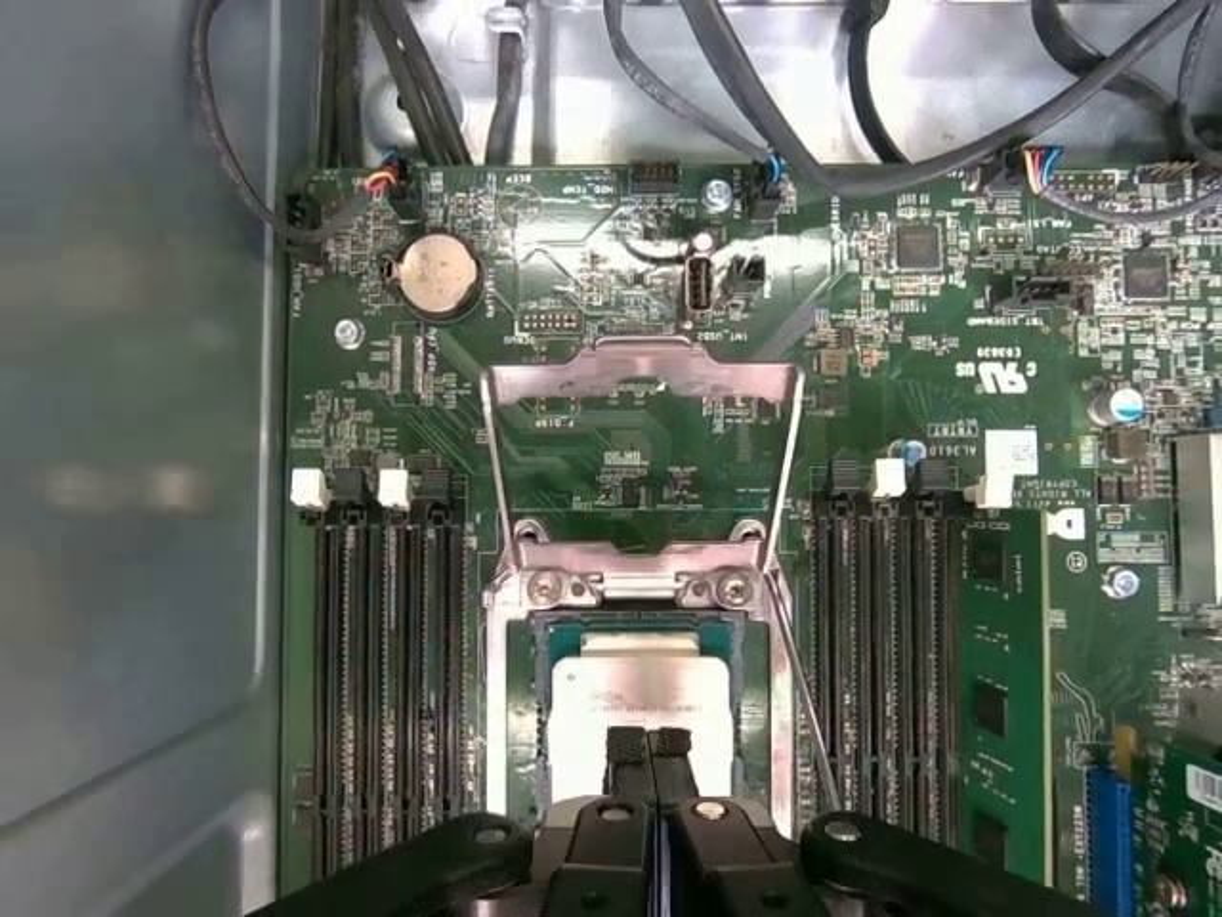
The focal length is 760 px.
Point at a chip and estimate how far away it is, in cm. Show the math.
Pixel: (1148, 268)
Edge pixels: (1146, 251), (1146, 298)
Span in pixels = 298 − 251 = 47 px
Real span ≈ 1.2 cm
Distance = focal length × real span ÷ span in pixels = 760 × 1.2 ÷ 47 = 19.4 cm
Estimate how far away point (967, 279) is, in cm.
19.3
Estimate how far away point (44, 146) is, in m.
0.115
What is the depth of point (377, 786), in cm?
18.7
